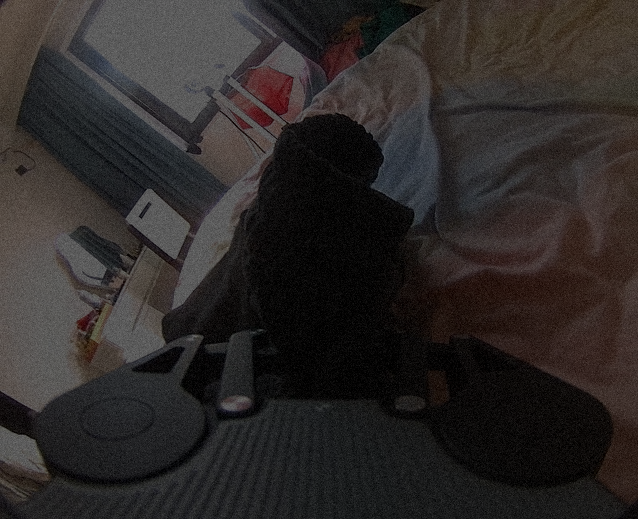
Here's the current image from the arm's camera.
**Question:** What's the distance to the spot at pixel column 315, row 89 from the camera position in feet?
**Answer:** approx. 4.3 ft

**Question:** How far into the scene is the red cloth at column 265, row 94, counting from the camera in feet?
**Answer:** approx. 4.4 ft

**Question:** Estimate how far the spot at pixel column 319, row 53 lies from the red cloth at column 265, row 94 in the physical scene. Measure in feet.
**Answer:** approx. 1.2 ft

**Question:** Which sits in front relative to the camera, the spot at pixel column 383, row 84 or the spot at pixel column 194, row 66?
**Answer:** the spot at pixel column 383, row 84

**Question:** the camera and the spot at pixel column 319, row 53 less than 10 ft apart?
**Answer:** yes

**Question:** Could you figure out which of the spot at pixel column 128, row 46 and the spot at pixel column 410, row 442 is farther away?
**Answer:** the spot at pixel column 128, row 46

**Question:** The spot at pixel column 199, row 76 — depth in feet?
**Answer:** approx. 3.6 ft

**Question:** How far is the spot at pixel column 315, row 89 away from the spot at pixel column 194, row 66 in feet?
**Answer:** approx. 3.2 ft

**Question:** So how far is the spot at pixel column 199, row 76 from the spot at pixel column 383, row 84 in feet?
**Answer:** approx. 3.3 ft

